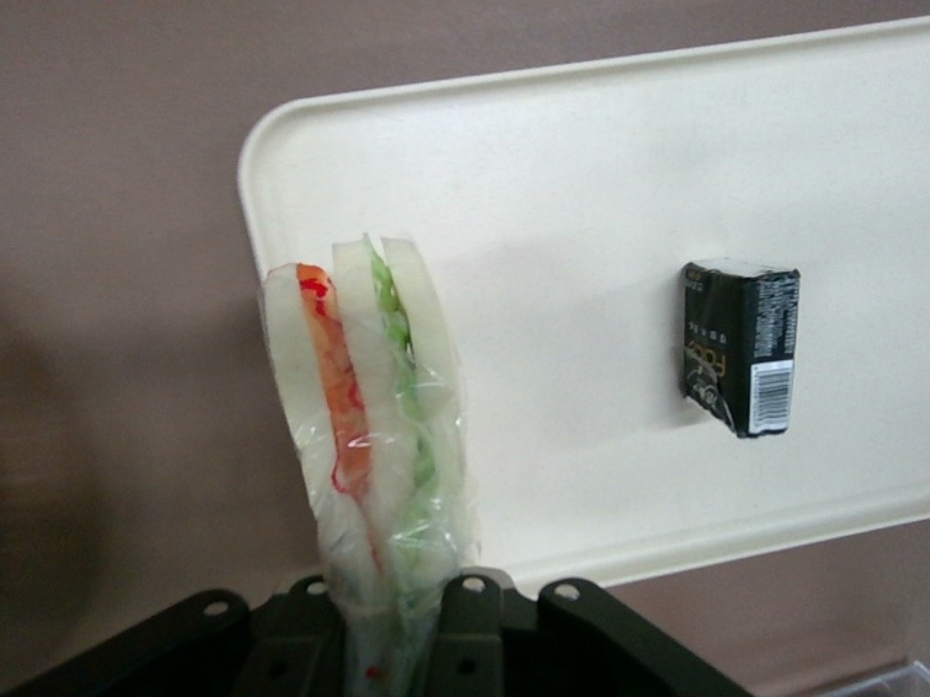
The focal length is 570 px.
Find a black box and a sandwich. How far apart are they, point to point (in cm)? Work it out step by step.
Black box: pixel (741, 347), depth ≈ 23.9 cm
Sandwich: pixel (375, 421), depth ≈ 11.7 cm
Difference across the image ≈ 13.7 cm
Depth difference = 23.9 - 11.7 = 12.2 cm
Straight-line distance = sqrt(difference across the image^2 + depth difference^2) = sqrt(13.7^2 + 12.2^2) = 18.3 cm
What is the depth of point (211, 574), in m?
0.297
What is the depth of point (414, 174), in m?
0.254
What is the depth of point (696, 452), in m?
0.311
